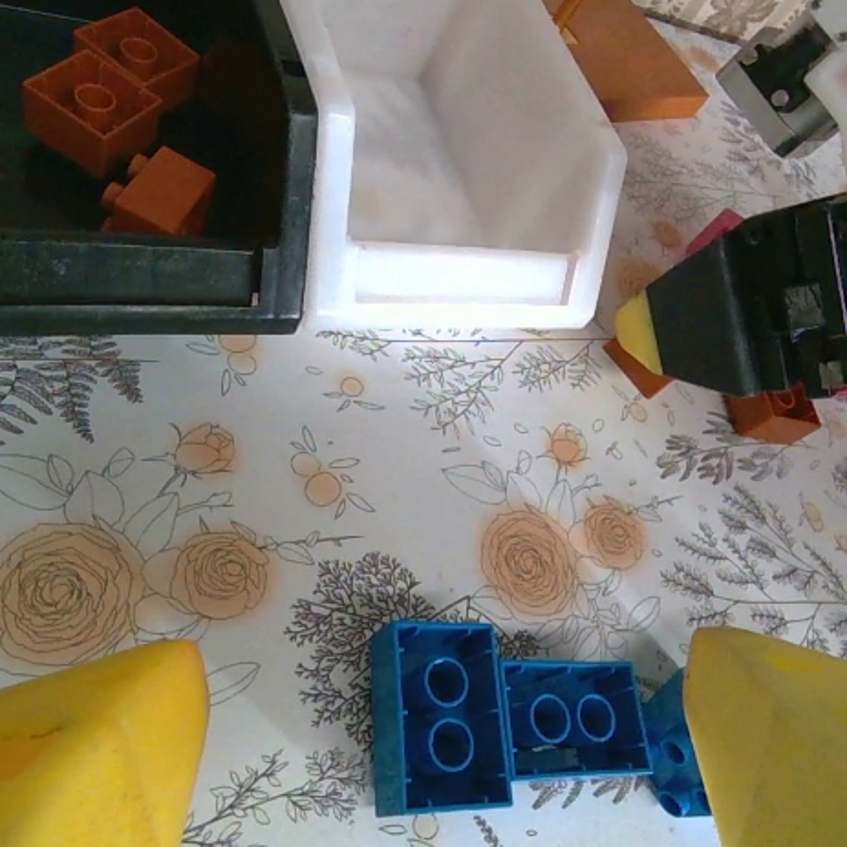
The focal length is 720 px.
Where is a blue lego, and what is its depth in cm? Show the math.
Position in the image: (439, 729)
Endpoints: (373, 720), (502, 710)
Apparent size = sqrt((502 - 373)^2 + (720 - 710)^2) = 129 px
Real size ≈ 3.6 cm
Depth = focal length * real size / apparent size = 720 * 3.6 / 129 = 20.1 cm
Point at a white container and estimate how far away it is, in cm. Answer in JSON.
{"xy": [472, 156], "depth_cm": 33.0}
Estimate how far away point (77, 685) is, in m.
0.08
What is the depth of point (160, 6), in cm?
28.4
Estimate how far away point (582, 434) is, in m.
0.29
